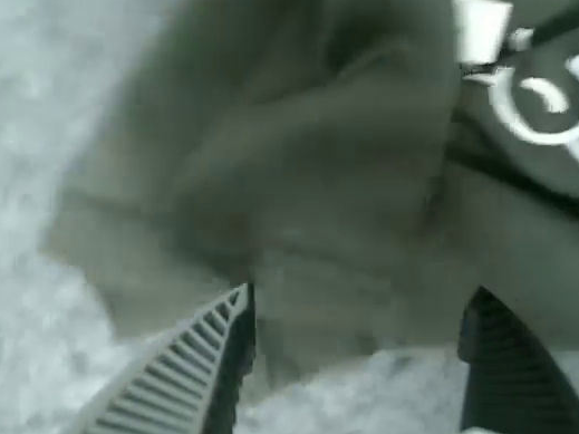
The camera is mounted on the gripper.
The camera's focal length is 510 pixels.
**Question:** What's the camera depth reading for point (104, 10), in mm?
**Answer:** 158

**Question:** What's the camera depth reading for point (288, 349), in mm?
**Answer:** 168

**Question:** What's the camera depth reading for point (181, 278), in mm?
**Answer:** 176

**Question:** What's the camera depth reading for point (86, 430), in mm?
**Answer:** 81

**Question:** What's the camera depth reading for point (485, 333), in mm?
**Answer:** 107

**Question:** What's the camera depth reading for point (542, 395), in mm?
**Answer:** 89

